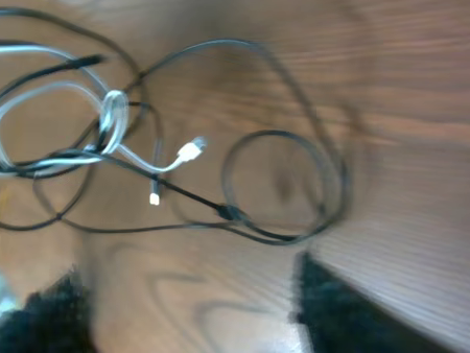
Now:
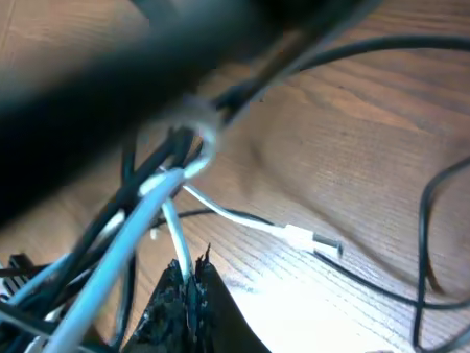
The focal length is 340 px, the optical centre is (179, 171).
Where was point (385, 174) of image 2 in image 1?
[265, 170]
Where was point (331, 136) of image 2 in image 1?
[232, 149]
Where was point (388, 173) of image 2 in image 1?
[267, 169]
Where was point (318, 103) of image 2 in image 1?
[221, 127]
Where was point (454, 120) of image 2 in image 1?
[298, 123]
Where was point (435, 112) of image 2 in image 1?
[287, 119]
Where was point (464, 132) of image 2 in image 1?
[304, 129]
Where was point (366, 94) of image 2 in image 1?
[248, 115]
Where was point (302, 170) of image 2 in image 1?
[217, 178]
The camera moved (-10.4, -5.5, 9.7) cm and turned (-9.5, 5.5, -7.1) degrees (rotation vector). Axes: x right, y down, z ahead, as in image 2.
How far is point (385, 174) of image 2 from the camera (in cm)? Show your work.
Match in image 1: (265, 170)
Lens distortion: small
Without the rotation = (265, 170) rotated by (9.5, -5.5, 7.1) degrees = (235, 122)
Shift in x = 235 − 385 = -150 px
Pixels from centre = 235 − 179 = 56 px
Depth = (focal length × move right − pixels from centre × move ahead) ÷ shift = (340 × (-10.4) − 56 × 9.7) ÷ (-150) = (-3536 − 543.2) ÷ (-150) = -4079.2 ÷ (-150) = 27.2 cm
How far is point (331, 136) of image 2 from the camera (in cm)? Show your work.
Match in image 1: (232, 149)
Lens distortion: small
Without the rotation = (232, 149) rotated by (9.5, -5.5, 7.1) degrees = (206, 97)
Shift in x = 206 − 331 = -125 px
Pixels from centre = 206 − 179 = 27 px
Depth = (focal length × move right − pixels from centre × move ahead) ÷ shift = (340 × (-10.4) − 27 × 9.7) ÷ (-125) = (-3536 − 261.9) ÷ (-125) = -3797.9 ÷ (-125) = 30.4 cm
